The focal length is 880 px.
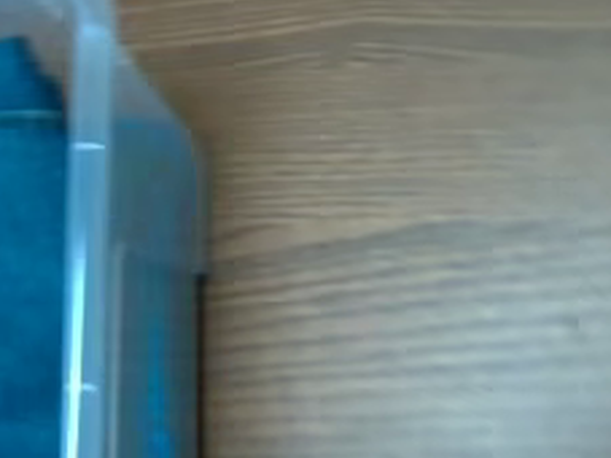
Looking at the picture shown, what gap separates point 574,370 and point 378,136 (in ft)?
0.47

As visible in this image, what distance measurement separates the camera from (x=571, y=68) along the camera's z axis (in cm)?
40.0

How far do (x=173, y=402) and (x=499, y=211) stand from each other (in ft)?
0.55

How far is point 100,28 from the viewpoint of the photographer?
31.7 cm

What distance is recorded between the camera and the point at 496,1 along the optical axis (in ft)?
1.37

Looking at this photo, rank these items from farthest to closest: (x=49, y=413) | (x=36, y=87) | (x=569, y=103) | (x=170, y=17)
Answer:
(x=170, y=17) > (x=569, y=103) > (x=36, y=87) > (x=49, y=413)

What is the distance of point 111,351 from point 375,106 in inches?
7.22

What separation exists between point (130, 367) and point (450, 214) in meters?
0.16

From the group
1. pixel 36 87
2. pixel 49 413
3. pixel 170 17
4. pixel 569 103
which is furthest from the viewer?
pixel 170 17

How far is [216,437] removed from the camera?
409 mm

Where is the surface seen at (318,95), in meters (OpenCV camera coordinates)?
(0.008, -0.065, 0.435)

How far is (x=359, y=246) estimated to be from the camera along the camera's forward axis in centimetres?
41.1

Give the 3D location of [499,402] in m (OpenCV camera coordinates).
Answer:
(0.086, 0.076, 0.374)

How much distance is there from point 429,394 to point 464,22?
179mm

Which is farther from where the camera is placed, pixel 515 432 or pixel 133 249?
pixel 515 432

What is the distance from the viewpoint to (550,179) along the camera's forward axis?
0.39m

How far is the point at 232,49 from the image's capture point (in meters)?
0.46

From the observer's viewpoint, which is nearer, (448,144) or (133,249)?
(133,249)

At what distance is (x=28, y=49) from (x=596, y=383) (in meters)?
0.27

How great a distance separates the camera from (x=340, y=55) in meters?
0.44

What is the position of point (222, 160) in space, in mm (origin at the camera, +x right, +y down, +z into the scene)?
(-40, -34, 442)

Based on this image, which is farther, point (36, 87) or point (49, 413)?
point (36, 87)

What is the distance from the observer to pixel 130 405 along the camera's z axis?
327 mm
